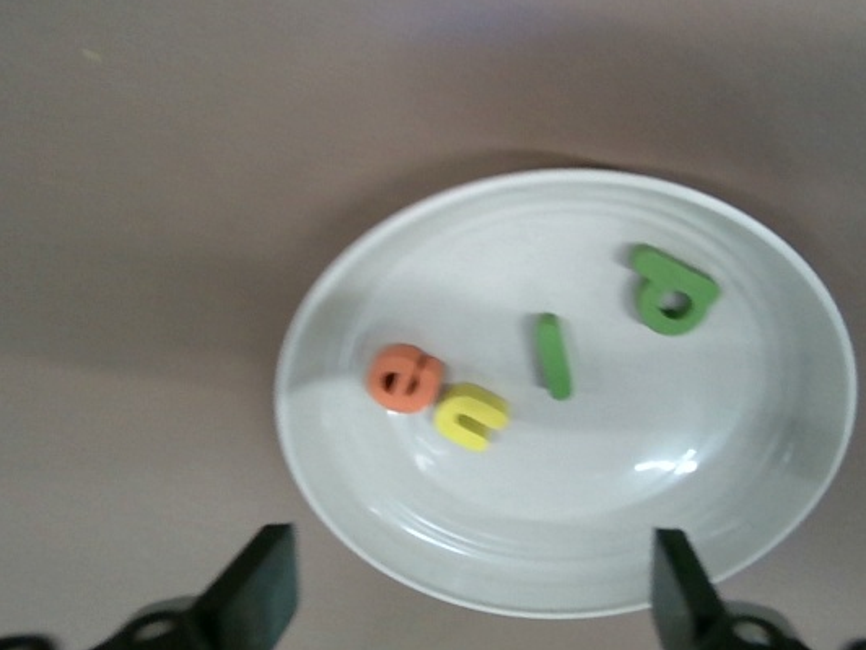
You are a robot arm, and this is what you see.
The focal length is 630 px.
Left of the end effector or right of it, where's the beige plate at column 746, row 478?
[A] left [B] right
[B]
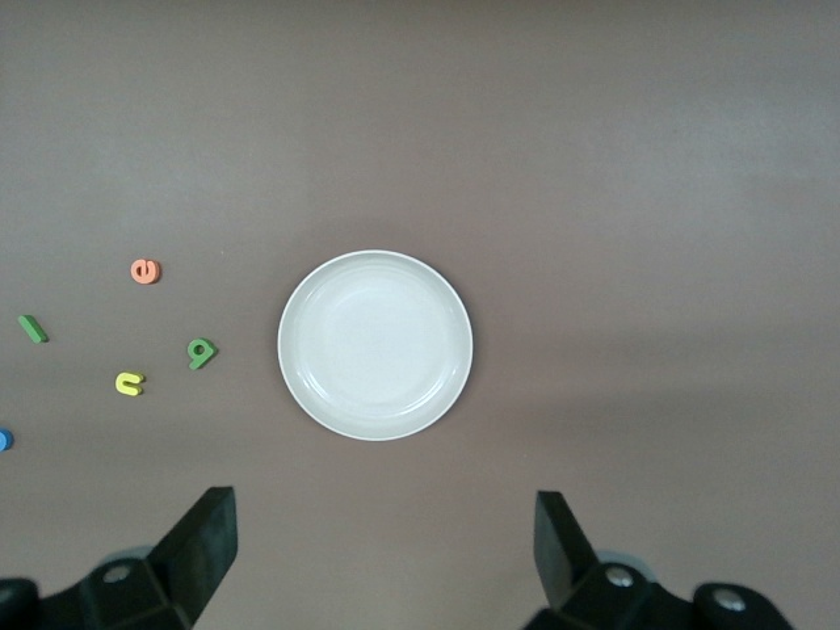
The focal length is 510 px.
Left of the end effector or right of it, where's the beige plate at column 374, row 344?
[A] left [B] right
[A]
